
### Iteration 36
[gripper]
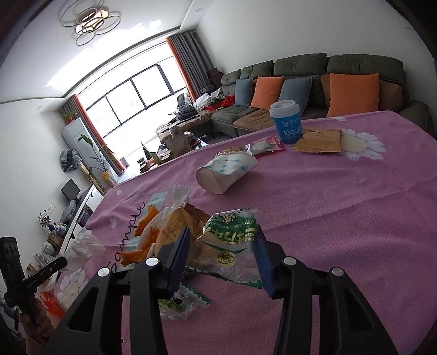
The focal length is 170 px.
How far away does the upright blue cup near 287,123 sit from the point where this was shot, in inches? About 9.9 inches
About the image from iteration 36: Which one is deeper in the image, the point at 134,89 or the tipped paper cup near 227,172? The point at 134,89

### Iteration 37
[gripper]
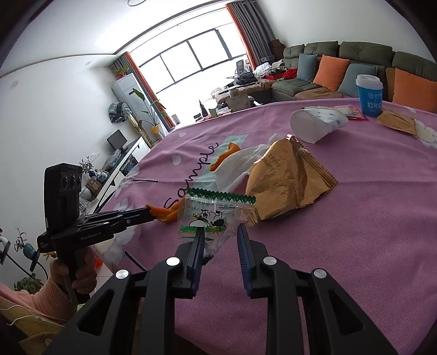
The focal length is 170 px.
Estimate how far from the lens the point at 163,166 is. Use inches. About 13.2 inches

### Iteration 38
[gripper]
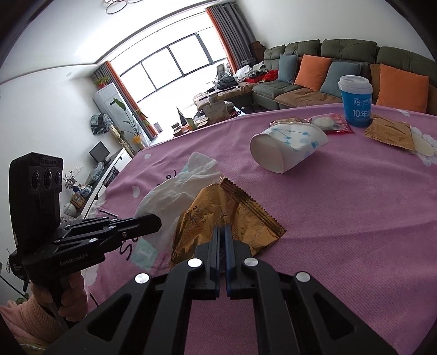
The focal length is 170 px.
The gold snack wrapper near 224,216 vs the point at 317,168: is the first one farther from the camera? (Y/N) N
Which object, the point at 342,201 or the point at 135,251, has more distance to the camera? The point at 135,251
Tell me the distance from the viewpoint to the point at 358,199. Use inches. About 4.4 inches

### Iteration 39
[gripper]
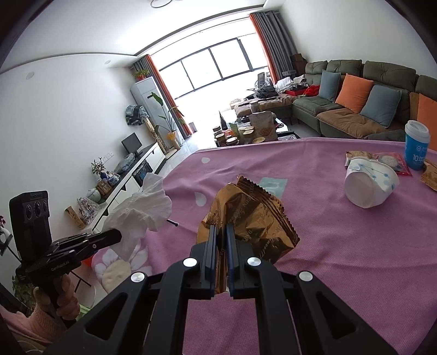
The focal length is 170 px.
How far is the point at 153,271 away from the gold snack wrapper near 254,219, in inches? About 6.7 inches
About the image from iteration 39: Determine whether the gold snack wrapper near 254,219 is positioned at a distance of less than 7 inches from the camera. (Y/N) Y

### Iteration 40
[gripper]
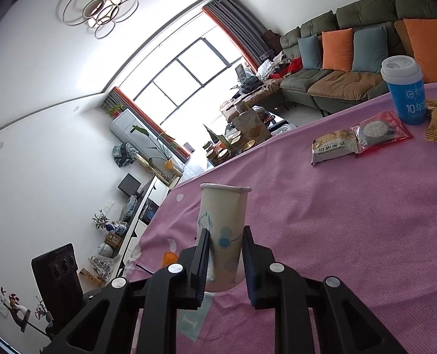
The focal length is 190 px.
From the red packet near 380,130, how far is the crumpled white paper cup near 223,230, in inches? About 7.8 inches
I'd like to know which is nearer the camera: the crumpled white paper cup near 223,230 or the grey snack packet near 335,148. The crumpled white paper cup

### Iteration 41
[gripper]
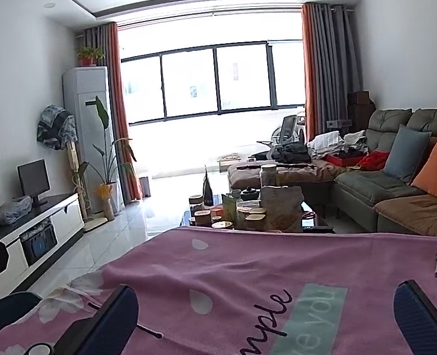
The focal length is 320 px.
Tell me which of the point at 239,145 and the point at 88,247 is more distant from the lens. The point at 239,145
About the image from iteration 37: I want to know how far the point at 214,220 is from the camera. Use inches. About 4.6 inches
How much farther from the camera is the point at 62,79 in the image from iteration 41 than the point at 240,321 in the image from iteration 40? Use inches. 121.3 inches
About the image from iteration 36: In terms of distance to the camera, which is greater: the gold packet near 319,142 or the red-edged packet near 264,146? The red-edged packet
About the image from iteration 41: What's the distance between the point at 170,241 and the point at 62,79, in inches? About 135.8 inches
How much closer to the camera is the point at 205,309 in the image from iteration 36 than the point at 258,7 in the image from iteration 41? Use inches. 130.4 inches
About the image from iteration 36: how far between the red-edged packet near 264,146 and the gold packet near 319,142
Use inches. About 4.0 inches
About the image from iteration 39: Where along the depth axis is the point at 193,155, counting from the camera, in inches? About 18.6 inches
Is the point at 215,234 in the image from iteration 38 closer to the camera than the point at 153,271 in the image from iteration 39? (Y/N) Y
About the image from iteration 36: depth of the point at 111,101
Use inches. About 136.0 inches
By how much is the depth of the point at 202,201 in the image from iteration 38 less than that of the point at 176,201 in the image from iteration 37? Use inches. 4.0 inches
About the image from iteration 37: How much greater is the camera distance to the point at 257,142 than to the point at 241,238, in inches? About 6.2 inches
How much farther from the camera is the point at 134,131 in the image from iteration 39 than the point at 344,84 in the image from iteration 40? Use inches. 72.1 inches
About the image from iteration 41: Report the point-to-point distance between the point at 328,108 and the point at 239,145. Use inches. About 69.4 inches
